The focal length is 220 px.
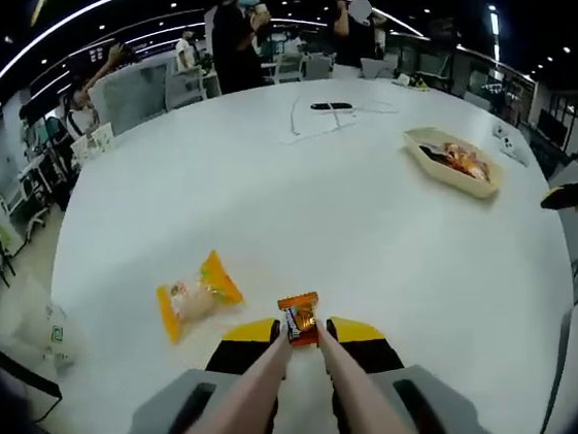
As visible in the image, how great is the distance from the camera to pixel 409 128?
445mm

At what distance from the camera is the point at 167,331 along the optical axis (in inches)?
5.33

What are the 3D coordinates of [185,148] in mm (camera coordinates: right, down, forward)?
(-206, -134, 385)

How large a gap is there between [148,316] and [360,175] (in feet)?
0.975

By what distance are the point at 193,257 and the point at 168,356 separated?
98 millimetres

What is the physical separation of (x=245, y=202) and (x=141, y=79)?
1.002 m

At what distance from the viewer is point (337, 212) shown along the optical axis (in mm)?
232

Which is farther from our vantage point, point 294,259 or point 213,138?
point 213,138

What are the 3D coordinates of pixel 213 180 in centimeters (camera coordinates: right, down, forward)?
(-10.5, -5.0, 29.0)

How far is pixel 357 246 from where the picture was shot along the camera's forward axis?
0.648 ft

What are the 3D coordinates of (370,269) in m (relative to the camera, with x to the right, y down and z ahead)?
(0.071, 0.046, 0.178)

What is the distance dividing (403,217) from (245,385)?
0.751 feet

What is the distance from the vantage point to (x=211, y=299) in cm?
14.9

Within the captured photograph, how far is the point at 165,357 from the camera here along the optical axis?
0.123m

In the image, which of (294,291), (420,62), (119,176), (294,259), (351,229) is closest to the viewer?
(294,291)

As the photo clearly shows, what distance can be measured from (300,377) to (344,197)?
0.644 ft

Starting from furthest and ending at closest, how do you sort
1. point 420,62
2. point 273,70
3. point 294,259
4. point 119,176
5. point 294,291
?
point 420,62 > point 273,70 > point 119,176 > point 294,259 > point 294,291

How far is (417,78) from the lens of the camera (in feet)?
3.882

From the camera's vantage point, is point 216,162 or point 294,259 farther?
point 216,162

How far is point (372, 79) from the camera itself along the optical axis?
116.9 cm

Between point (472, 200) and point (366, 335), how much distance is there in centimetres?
30.1

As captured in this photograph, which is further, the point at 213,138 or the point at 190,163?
the point at 213,138

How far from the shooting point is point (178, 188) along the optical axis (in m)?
0.284
